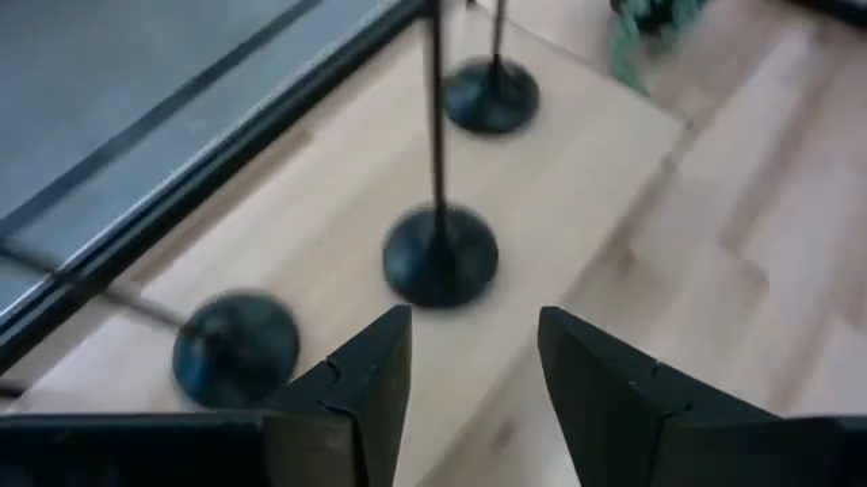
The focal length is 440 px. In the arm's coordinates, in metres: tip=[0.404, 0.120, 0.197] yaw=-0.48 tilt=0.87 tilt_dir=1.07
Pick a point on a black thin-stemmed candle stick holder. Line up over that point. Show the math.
Black thin-stemmed candle stick holder: pixel (236, 342)
Going straight down, the gripper lands at: (451, 415)
Gap right in the picture ~ -0.114 m
Gap up in the picture ~ 0.033 m
Picture right, in the arm's axes = (cos(yaw), sin(yaw)) = (cos(-0.48), sin(-0.48)) = (0.887, -0.462)
Picture up, in the arm's axes = (-sin(yaw), cos(yaw)) = (0.462, 0.887)
Move = gap right * picture right + gap up * picture up = -0.114 * (0.887, -0.462) + 0.033 * (0.462, 0.887) = (-0.086, 0.082) m
Goal = tip + move = (0.404, 0.120) + (-0.086, 0.082) = (0.318, 0.202) m
Length of the move = sqrt((-0.086)**2 + 0.082**2) = 0.119 m
Lined up before moving (within 0.02 m)? 0.119 >= 0.02, so no
